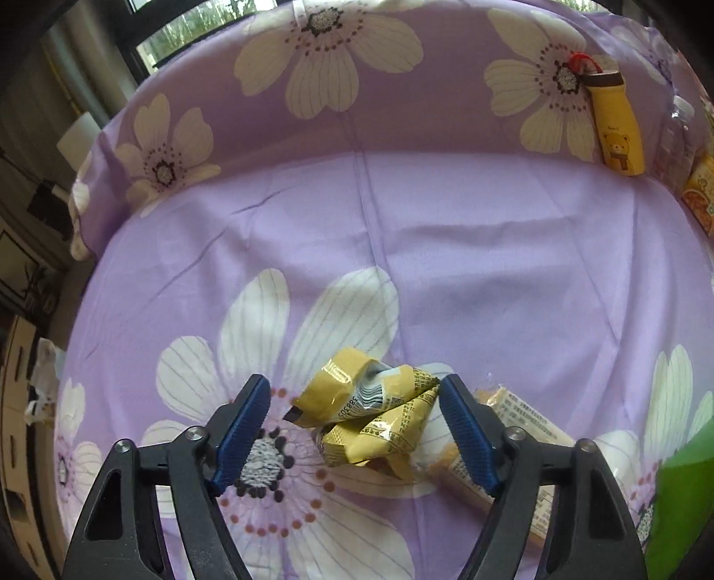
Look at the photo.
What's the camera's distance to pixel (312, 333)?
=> ~17.1 centimeters
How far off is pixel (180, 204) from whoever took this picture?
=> ~27.4 centimeters
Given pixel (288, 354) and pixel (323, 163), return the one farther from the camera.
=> pixel (323, 163)
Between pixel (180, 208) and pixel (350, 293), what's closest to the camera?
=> pixel (350, 293)
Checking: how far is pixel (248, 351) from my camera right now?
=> ~17.3 centimeters
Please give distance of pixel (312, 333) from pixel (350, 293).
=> ~3.5 centimeters
